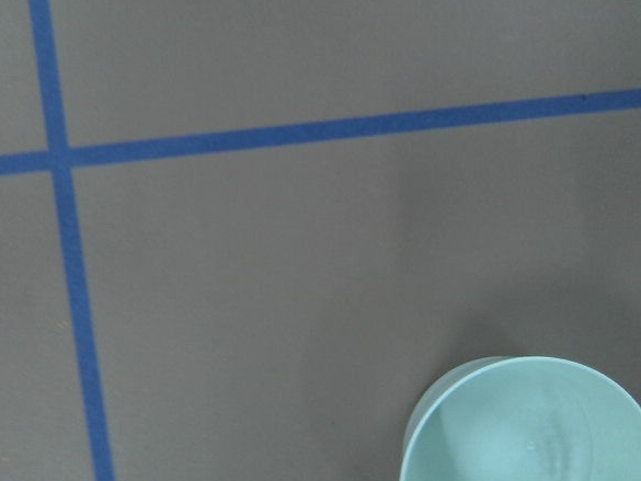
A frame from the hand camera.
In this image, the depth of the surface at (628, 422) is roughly 23.9 cm.
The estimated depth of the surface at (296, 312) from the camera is 26.4 cm.
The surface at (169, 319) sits 26.1 cm from the camera.
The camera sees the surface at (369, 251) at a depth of 26.5 cm.
